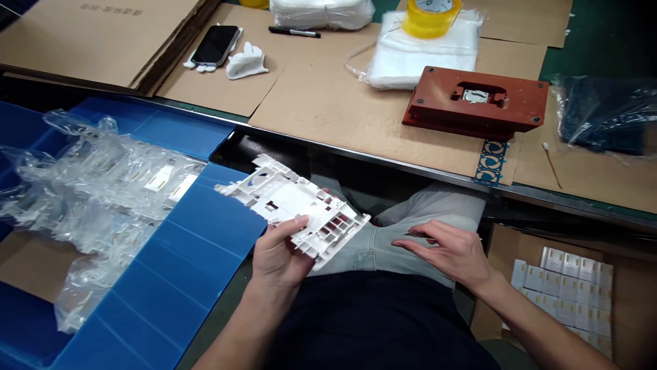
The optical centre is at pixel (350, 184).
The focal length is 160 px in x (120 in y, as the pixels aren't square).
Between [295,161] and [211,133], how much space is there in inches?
24.86

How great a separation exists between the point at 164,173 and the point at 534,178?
843 mm

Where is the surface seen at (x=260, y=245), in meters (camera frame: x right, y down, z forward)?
(-0.096, 0.087, 0.176)

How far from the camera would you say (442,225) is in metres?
0.243

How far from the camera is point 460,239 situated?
207 millimetres

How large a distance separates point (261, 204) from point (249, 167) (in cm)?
112.9

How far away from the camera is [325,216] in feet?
0.686

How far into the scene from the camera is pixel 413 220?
432mm

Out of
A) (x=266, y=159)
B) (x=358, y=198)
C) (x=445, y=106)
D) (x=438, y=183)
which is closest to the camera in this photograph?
(x=266, y=159)

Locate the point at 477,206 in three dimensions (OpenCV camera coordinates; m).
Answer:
(0.303, 0.071, 0.391)

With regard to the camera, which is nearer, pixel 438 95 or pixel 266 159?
pixel 266 159

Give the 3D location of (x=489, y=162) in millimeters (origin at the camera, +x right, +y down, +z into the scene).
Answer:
(266, -55, 314)

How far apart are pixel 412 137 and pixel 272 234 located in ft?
1.073

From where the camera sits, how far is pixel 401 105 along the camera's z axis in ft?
1.134

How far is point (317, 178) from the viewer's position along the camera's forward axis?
77.6cm

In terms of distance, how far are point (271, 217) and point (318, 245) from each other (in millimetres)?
76

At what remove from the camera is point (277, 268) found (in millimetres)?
183

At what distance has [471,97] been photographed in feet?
0.944

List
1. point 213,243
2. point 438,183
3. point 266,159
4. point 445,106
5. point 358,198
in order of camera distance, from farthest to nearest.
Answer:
point 358,198, point 438,183, point 213,243, point 445,106, point 266,159

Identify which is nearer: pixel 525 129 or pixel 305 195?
pixel 305 195

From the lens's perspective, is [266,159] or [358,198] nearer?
[266,159]

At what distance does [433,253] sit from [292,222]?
19.7 centimetres

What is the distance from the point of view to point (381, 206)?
0.940m
